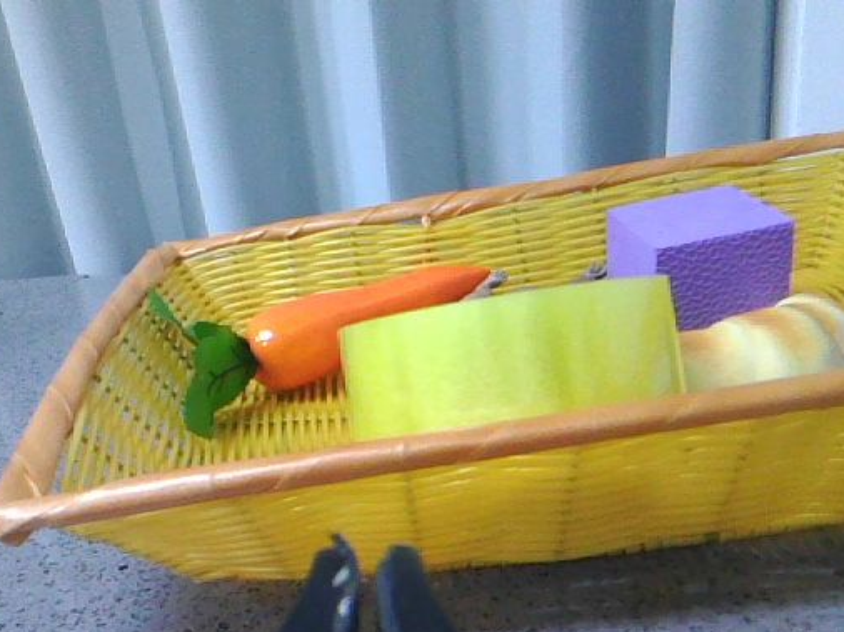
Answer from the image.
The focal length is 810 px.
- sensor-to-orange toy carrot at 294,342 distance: 0.380 m
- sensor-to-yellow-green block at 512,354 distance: 0.222 m
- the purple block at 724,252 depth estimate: 0.344 m
